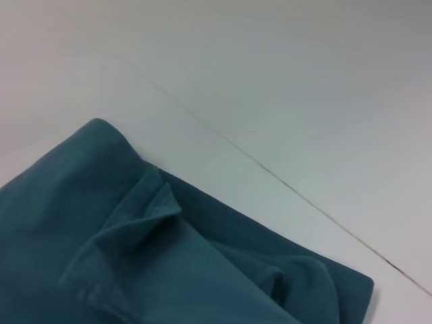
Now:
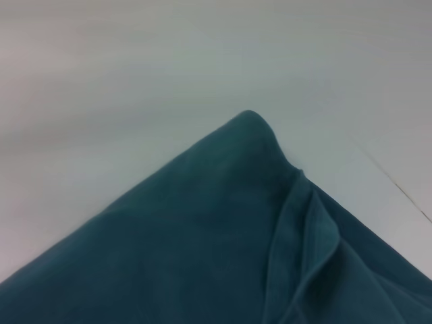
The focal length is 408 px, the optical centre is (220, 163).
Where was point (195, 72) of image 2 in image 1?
[42, 93]
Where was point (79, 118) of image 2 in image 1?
out of view
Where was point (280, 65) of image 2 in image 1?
[133, 71]
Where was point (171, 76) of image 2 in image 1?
[15, 102]
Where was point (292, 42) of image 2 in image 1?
[143, 47]
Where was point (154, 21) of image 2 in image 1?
out of view
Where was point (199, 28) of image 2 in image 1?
[43, 48]
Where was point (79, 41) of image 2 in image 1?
out of view
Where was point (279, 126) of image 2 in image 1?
[137, 130]
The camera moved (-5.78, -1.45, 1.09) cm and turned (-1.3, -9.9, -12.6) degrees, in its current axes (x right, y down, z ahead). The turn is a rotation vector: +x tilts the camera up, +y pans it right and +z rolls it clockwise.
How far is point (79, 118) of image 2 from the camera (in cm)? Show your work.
Same point in image 1: out of view, so can't triangulate
Depth ~ 34.9 cm
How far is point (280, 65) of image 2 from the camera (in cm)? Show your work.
Same point in image 1: (133, 71)
Lens distortion: small
Without the rotation = (133, 71) rotated by (1.3, 9.9, 12.6) degrees = (227, 54)
Shift in x = 227 - 280 = -53 px
Pixels from centre = 227 - 220 = 7 px
Depth = (focal length * move right - pixels from centre * move ahead) / shift = (408 * (-5.78) - 7 * 1.09) / (-53) = (-2358.24 - 7.63) / (-53) = -2365.87 / (-53) = 44.6 cm
